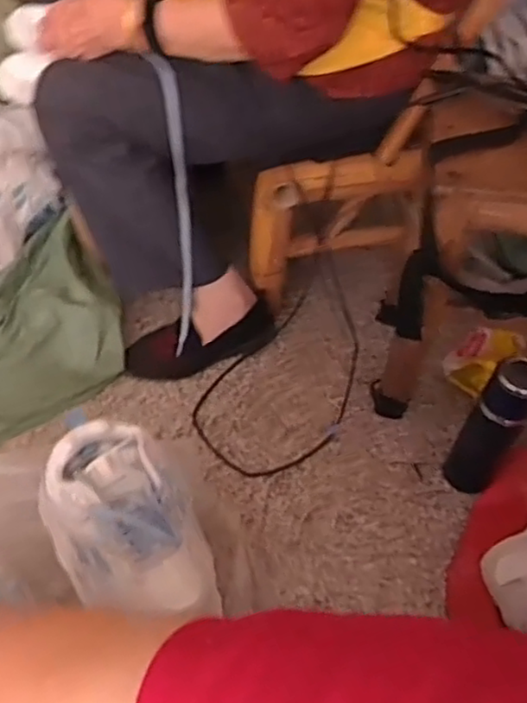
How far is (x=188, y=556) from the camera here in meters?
0.706

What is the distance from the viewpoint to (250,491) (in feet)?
3.067

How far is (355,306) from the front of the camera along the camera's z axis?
1182 millimetres

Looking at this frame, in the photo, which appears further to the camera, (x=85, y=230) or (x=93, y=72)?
(x=85, y=230)

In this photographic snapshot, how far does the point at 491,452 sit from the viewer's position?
0.894 m

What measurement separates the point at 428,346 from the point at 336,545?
294mm

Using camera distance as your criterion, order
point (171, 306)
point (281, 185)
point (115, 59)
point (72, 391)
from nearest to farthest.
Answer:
1. point (115, 59)
2. point (281, 185)
3. point (72, 391)
4. point (171, 306)

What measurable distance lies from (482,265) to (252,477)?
50.0cm

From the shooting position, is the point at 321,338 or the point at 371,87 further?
the point at 321,338

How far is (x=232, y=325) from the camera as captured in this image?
1.019 m

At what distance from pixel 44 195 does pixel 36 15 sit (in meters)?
0.355

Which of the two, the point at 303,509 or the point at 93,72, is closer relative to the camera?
the point at 93,72

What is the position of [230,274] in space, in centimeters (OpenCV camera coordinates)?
(-4.9, -11.3, 99.4)

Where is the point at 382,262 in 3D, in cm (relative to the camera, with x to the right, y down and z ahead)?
(20.8, -15.5, 120.5)

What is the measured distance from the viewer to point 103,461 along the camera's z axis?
2.232 ft

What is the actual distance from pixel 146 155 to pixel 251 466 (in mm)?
447

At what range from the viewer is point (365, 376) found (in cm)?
106.4

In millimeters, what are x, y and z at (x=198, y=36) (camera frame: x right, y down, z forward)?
(-69, -331, 720)

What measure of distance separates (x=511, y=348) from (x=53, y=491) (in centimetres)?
71.0

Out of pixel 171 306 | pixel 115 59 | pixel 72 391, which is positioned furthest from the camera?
pixel 171 306

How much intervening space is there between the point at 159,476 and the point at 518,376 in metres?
0.422

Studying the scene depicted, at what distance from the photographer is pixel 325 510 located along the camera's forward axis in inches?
36.19

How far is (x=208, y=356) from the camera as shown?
1.078 metres
